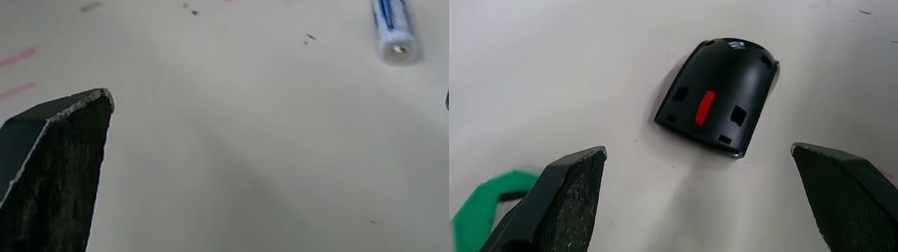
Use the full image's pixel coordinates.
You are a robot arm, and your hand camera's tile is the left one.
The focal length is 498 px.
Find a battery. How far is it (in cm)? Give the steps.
Pixel: (393, 19)
Opposite edges: (374, 22), (407, 17)
Apparent size = √((407 − 374)² + (22 − 17)²) = 33 px
Real size ≈ 1.2 cm
Depth = focal length × real size ÷ apparent size = 498 × 1.2 ÷ 33 = 18.1 cm
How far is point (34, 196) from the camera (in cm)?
6.6
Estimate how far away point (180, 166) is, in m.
0.150
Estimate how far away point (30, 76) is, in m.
0.191
